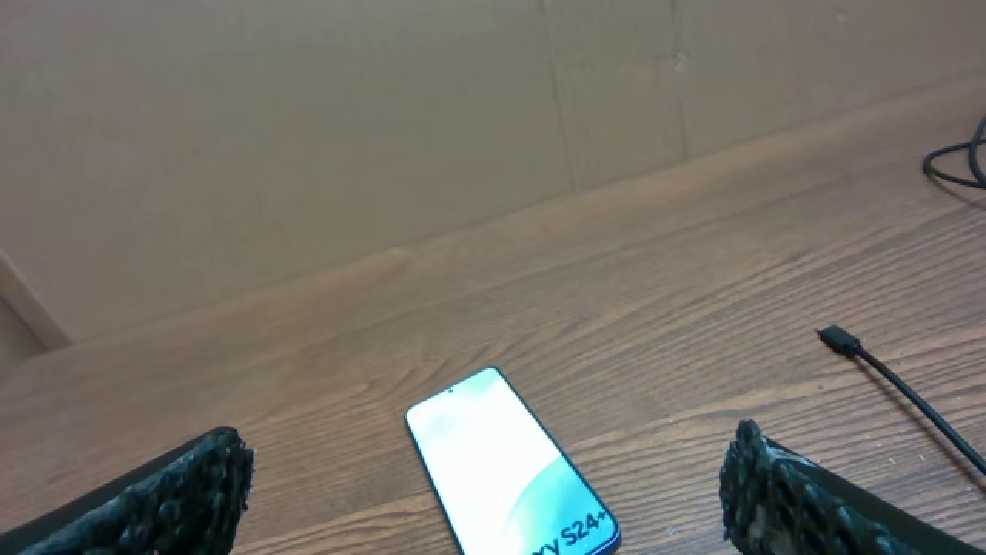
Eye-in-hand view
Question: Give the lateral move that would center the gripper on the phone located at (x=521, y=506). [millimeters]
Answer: 15 to the right

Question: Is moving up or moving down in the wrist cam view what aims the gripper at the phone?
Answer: down

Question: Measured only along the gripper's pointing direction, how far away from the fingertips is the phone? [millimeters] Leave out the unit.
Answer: 114

